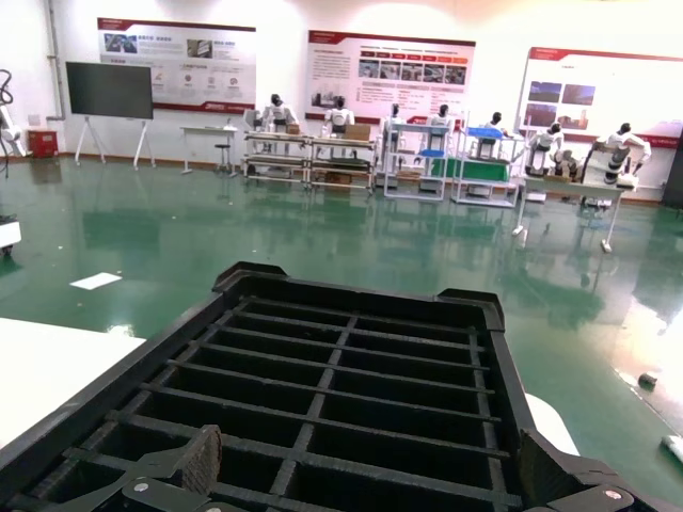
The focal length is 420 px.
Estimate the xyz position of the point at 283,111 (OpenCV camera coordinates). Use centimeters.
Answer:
(-88.7, -216.6, 613.4)

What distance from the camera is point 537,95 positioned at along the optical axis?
19.817 feet

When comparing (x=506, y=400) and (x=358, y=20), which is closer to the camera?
(x=506, y=400)

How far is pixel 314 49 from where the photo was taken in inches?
244.36

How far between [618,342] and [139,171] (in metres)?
6.600

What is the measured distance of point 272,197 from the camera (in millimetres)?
5379

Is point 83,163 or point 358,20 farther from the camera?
point 83,163

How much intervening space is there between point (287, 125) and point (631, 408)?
544.0cm

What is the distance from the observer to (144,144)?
6.694m

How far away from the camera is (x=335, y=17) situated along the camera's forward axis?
608.6 cm

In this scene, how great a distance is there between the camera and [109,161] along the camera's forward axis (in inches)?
269.41

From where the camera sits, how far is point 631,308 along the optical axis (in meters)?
2.929

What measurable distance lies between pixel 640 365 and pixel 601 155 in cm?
267.4

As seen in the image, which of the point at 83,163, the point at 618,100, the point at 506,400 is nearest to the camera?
the point at 506,400

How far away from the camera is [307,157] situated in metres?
6.049

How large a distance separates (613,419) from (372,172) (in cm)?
464.6

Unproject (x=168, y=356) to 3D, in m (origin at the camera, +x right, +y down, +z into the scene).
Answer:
(-0.169, 0.094, 0.401)

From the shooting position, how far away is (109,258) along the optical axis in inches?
117.88

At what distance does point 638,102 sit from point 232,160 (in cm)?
605.8

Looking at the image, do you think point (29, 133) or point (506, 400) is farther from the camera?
point (29, 133)

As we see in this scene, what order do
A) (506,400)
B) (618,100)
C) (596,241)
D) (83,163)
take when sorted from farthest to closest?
(83,163), (618,100), (596,241), (506,400)

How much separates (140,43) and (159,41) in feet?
1.017

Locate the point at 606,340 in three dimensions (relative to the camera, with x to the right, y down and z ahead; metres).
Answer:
(1.555, 0.485, 2.449)
